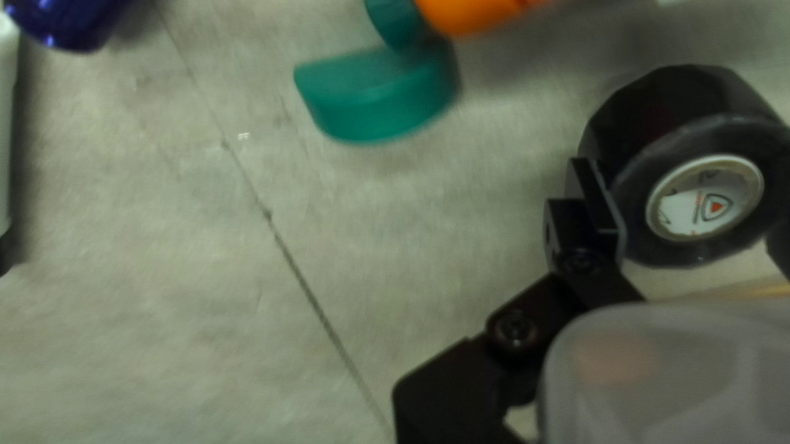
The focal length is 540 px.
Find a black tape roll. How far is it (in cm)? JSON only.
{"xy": [647, 119], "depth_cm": 13.6}
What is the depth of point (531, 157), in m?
0.215
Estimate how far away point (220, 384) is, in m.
0.310
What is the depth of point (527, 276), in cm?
26.9
